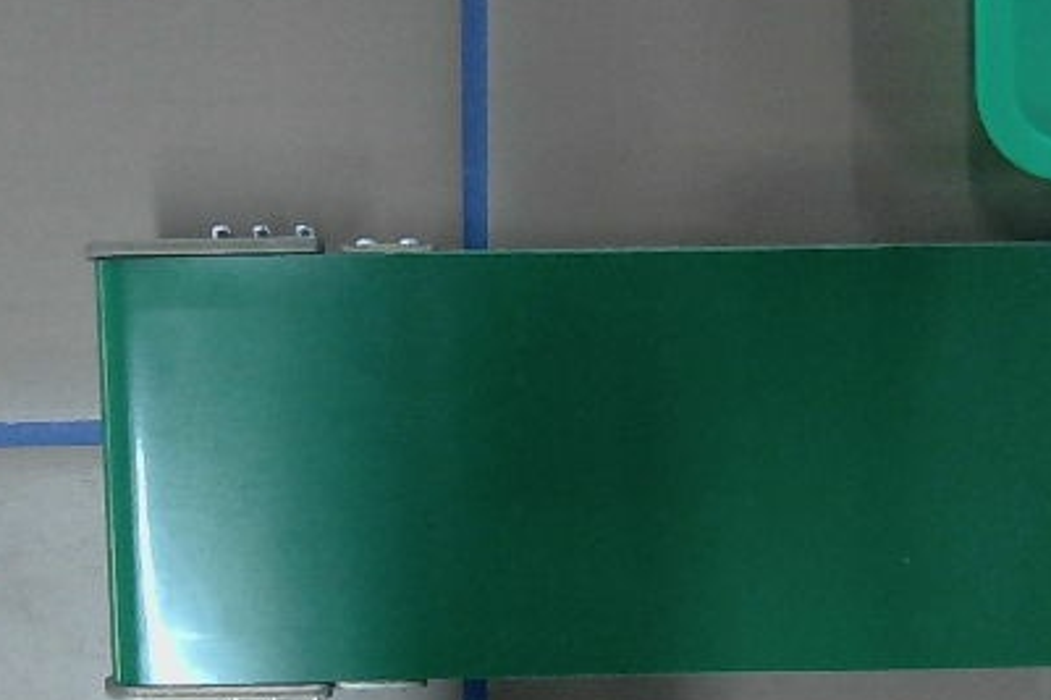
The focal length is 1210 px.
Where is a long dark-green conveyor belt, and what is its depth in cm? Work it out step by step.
Position in the image: (672, 462)
Edges: (660, 252), (666, 672)
Span in the image = √((666 - 660)² + (672 - 252)²) = 420 px
Physical span ≈ 14.5 cm
Distance = focal length × physical span / span in the image = 1210 × 14.5 / 420 = 41.8 cm
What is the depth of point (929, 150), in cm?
48.3
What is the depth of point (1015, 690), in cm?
50.3
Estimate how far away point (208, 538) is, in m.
0.422
